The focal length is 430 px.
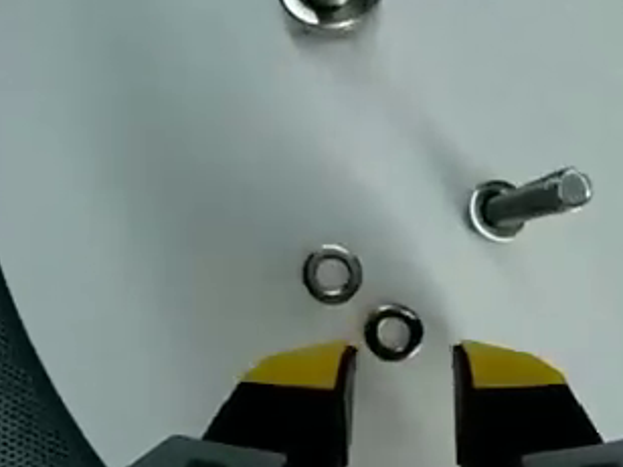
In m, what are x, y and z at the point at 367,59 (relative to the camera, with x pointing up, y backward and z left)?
(0.063, -0.145, -0.019)

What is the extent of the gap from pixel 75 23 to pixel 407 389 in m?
0.207

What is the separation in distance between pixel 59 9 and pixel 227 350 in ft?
0.571

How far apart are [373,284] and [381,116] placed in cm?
5.8

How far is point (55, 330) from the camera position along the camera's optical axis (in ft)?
0.508

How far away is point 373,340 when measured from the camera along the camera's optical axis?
0.462ft

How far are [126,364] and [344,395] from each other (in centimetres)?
10.0

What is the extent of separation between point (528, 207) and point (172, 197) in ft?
0.386

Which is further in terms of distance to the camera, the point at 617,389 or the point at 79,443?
the point at 79,443

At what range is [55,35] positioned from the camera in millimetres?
162

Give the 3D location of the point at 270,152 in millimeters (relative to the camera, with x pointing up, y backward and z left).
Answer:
(28, -147, 15)

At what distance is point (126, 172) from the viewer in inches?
6.04

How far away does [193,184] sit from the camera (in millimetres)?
150

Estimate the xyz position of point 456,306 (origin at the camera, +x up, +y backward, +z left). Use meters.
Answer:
(-0.026, -0.138, -0.048)

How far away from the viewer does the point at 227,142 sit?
0.489 feet

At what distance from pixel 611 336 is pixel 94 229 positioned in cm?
20.2

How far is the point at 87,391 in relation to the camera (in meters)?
0.153

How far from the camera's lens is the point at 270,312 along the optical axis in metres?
0.145

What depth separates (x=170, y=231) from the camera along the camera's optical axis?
0.150 meters
